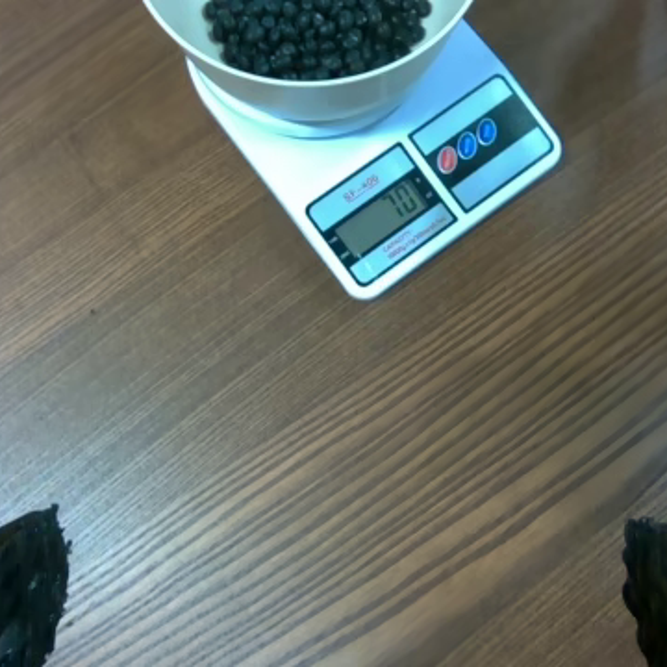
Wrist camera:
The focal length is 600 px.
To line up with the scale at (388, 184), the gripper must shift right.
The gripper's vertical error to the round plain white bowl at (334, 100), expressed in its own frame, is 4.8 cm up.
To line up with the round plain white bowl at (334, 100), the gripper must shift left.
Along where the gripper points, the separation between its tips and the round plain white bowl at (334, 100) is 22.2 cm.
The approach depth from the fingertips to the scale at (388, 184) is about 26.6 cm.
